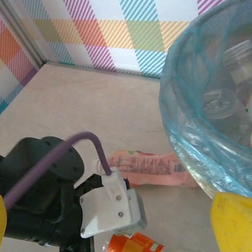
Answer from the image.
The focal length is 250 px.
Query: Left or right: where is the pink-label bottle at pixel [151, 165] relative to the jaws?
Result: I'm going with right.
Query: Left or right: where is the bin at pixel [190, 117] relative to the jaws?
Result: I'm going with right.
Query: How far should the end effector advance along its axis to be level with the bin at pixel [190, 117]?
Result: 13.8 centimetres.
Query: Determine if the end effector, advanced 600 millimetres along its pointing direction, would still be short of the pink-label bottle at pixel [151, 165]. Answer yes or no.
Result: no
